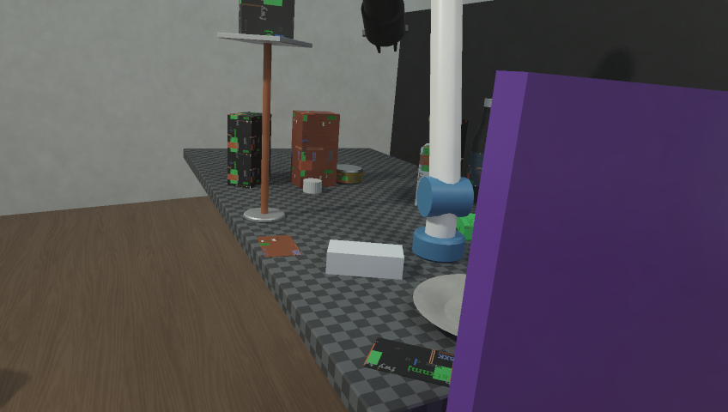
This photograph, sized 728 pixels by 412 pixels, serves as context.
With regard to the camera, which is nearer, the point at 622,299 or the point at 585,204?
the point at 585,204

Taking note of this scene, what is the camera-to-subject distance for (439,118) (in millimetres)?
692

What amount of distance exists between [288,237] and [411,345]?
1.110 feet

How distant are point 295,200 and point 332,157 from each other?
172 mm

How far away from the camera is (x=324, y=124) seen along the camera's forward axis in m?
1.062

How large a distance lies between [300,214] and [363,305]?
365 millimetres

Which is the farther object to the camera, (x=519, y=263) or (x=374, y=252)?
(x=374, y=252)

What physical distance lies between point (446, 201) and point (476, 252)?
0.449m

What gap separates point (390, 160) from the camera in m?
1.504

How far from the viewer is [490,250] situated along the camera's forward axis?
230mm

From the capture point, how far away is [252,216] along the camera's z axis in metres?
0.824

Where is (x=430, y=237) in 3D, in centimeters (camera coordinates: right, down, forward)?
(10.0, 4.7, 70.8)

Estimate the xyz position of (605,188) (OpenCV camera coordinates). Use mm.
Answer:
(128, -9, 249)

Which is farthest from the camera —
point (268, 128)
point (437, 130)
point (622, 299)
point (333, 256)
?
point (268, 128)

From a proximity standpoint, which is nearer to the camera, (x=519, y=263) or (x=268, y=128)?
(x=519, y=263)

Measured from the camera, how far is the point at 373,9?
0.831 m

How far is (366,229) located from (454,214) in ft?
0.607

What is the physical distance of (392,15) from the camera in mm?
849

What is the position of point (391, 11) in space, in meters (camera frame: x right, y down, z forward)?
(0.050, -0.347, 0.837)

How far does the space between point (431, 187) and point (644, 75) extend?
547mm

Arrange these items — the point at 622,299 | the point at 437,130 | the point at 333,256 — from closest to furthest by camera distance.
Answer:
the point at 622,299 → the point at 333,256 → the point at 437,130

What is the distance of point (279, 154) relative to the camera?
147.1 centimetres

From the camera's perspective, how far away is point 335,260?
630mm
